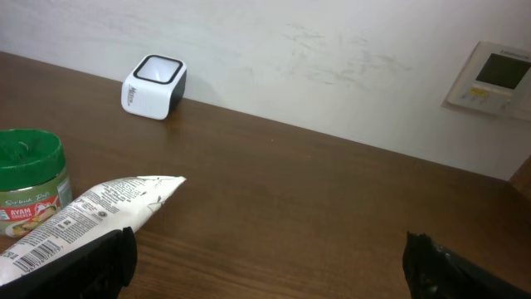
Is the green round lid less than 14 centimetres away from the gripper tips or not? Answer: no
Could you work out how far sideways the hand has to go to line up with the barcode located at 30,261? Round it. Don't use digits. Answer: seventeen centimetres to the left
I want to know how far the barcode located at 30,261 is from the camera. Round it. Don't use digits. Answer: nineteen centimetres
